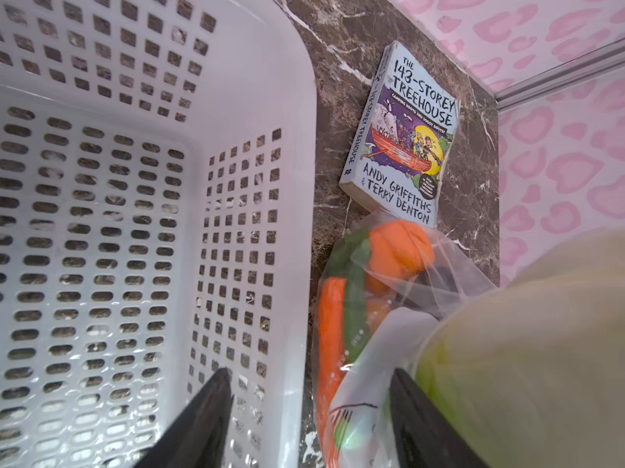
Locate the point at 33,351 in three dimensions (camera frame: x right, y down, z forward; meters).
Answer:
(-0.158, 0.062, 0.145)

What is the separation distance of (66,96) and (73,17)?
52mm

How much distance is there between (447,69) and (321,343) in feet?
1.534

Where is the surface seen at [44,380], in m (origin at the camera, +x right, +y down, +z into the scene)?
(-0.151, 0.077, 0.145)

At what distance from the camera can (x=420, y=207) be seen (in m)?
0.322

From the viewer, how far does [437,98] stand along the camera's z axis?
0.357 metres

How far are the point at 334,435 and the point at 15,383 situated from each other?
182mm

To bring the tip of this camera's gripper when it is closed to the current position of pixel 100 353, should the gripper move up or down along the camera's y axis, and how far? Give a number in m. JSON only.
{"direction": "down", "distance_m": 0.018}

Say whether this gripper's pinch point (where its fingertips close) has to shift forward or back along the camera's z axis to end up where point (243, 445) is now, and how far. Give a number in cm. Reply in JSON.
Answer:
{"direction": "forward", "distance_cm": 3.5}

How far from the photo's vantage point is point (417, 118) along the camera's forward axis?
33.4cm

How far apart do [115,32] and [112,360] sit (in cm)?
17.3

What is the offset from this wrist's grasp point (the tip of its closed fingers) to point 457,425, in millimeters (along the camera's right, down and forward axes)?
(55, 14, 2)

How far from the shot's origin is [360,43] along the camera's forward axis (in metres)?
0.316

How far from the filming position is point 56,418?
14.8 centimetres

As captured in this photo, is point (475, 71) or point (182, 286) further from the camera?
point (475, 71)

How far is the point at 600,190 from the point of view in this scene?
47.8 cm

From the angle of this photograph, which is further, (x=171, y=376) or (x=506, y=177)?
(x=506, y=177)

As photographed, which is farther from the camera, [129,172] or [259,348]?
[129,172]

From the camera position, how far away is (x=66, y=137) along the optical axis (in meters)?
0.155

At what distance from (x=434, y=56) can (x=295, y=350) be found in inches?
18.69

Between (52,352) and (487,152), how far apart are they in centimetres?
64.3

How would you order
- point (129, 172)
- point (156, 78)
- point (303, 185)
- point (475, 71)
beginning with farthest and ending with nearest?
point (475, 71)
point (129, 172)
point (156, 78)
point (303, 185)

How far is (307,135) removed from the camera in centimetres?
13.1

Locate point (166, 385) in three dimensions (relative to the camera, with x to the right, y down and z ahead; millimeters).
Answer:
(-102, 99, 181)

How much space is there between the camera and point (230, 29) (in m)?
0.127

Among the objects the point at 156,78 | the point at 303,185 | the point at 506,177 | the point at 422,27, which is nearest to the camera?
the point at 303,185

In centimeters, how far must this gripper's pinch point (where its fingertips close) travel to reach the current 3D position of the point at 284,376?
2.8
